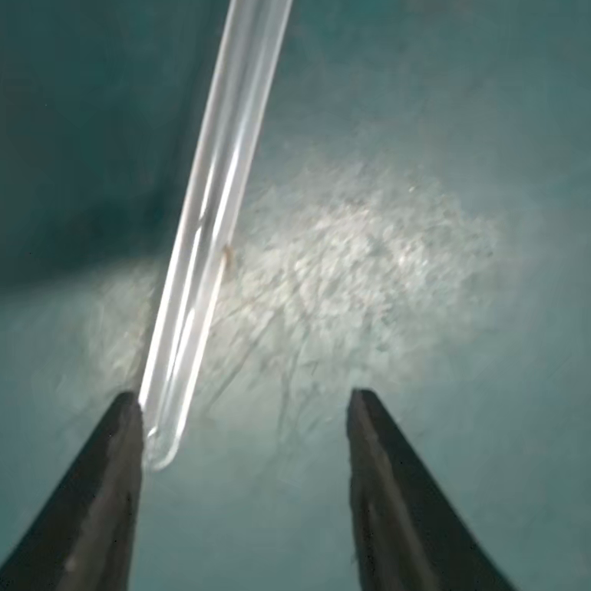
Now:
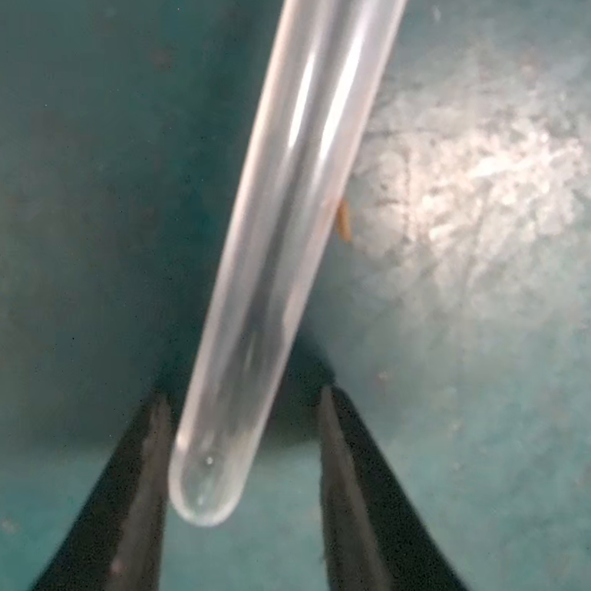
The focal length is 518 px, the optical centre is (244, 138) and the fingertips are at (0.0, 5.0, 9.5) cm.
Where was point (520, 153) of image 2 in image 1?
[336, 215]
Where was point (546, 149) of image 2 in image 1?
[349, 212]
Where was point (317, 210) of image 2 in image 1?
[218, 250]
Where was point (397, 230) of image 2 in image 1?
[277, 265]
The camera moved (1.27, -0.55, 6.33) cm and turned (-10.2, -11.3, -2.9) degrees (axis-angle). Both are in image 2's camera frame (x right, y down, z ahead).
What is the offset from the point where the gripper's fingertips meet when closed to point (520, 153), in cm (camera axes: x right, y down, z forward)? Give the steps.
Same point in image 1: (336, 215)
Lens distortion: small
With the camera's turn undone = (336, 215) rotated by (10.2, 11.3, 2.9) degrees = (443, 131)
Shift in x = 443 - 520 = -77 px
Pixels from centre = 443 - 244 = 199 px
Depth = (focal length · move right - pixels from centre · move ahead) / shift = (518 · 1.27 - 199 · 6.33) / (-77) = (657.86 - 1259.67) / (-77) = -601.81 / (-77) = 7.8 cm
Right of the camera = (x - centre x) · depth / focal length = (520 - 244) · 7.8 / 518 = 4.2 cm
Down from the camera = (y - centre y) · depth / focal length = (153 - 138) · 7.8 / 518 = 0.2 cm
Offset = (right, down, depth) - fingertips = (4.2, 0.2, 7.8) - (0.0, 5.0, 9.5) = (4.2, -4.8, -1.7) cm
If I closed now, would that point be between the fingertips? no
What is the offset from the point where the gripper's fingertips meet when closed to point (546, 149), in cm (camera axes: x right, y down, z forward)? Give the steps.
Same point in image 1: (349, 212)
Lens distortion: small
With the camera's turn undone = (349, 212) rotated by (10.2, 11.3, 2.9) degrees = (458, 129)
Shift in x = 458 - 546 = -88 px
Pixels from centre = 458 - 244 = 214 px
Depth = (focal length · move right - pixels from centre · move ahead) / shift = (518 · 1.27 - 214 · 6.33) / (-88) = (657.86 - 1354.62) / (-88) = -696.76 / (-88) = 7.9 cm
Right of the camera = (x - centre x) · depth / focal length = (546 - 244) · 7.9 / 518 = 4.6 cm
Down from the camera = (y - centre y) · depth / focal length = (149 - 138) · 7.9 / 518 = 0.2 cm
Offset = (right, down, depth) - fingertips = (4.6, 0.2, 7.9) - (0.0, 5.0, 9.5) = (4.6, -4.8, -1.6) cm
If I closed now, would that point be between the fingertips? no
